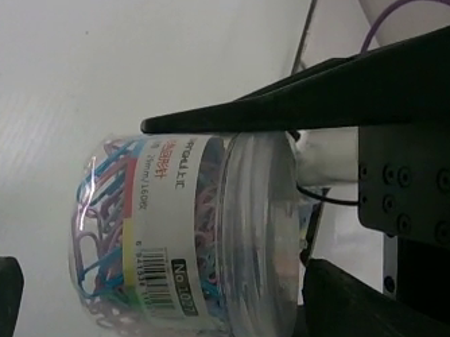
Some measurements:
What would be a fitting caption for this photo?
A robot gripper reaches around a clear tub of colourful paper clips on a white surface.
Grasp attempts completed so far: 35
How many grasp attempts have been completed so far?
So far, 35 grasp attempts have been completed.
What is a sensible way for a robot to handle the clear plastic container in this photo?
Grip it gently around its sides so the thin plastic isn't crushed and the lid stays on.
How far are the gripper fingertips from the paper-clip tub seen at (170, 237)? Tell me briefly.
Around 2.9 centimetres, I'd say.
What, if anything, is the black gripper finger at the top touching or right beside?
It is right up against the side of a clear plastic tub of colourful paper clips.
